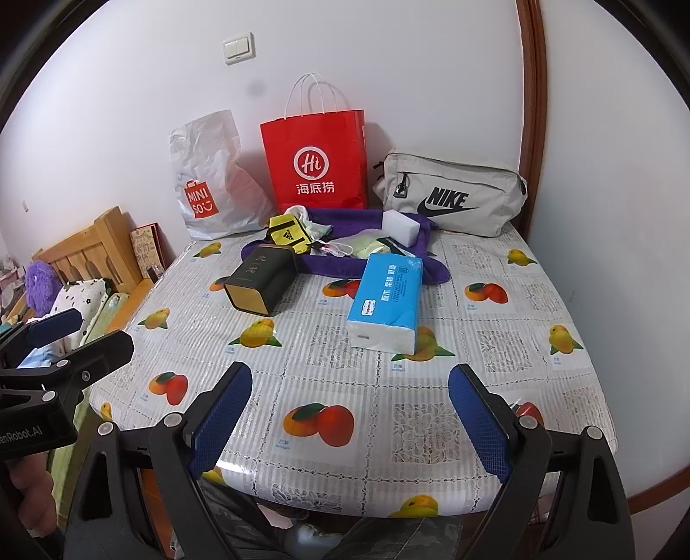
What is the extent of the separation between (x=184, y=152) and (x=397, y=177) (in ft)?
1.665

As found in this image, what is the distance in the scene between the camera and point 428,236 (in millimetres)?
527

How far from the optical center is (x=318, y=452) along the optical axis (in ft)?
0.837

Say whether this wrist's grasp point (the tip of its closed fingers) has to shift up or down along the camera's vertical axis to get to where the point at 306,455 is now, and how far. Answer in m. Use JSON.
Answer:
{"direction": "down", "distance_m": 0.144}

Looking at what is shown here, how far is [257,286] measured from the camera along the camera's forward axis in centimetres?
38.7

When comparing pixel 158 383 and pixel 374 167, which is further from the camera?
pixel 374 167

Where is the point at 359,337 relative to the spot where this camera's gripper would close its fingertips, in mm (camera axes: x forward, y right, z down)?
(218, 11, 22)

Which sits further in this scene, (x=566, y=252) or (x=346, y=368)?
(x=566, y=252)

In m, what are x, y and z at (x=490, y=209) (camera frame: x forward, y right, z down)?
(0.528, 0.321, -0.193)

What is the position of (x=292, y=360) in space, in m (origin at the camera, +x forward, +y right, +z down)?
(0.351, -0.080, 0.093)

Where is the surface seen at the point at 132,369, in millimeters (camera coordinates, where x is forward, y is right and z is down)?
(336, -386, 136)

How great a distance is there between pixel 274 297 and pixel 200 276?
0.236 metres

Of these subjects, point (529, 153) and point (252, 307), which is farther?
point (529, 153)

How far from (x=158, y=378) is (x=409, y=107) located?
31.96 inches

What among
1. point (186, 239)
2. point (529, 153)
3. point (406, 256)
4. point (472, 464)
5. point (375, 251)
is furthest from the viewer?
point (186, 239)

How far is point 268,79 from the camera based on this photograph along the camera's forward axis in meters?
0.509

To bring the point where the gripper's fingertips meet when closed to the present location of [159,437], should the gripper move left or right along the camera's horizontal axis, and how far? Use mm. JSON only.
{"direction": "left", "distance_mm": 60}

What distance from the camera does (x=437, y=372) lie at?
0.320 metres

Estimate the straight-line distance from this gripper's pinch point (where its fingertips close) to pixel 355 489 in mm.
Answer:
191

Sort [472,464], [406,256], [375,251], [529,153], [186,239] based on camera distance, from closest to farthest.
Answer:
[472,464]
[406,256]
[375,251]
[529,153]
[186,239]

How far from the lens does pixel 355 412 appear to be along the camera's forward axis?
292 millimetres

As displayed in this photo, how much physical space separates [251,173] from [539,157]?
84.9 cm

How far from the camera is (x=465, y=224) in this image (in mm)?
560

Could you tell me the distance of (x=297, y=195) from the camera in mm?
625

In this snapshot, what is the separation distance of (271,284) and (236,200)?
296mm

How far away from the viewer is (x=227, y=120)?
0.465m

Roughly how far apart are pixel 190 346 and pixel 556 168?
3.023ft
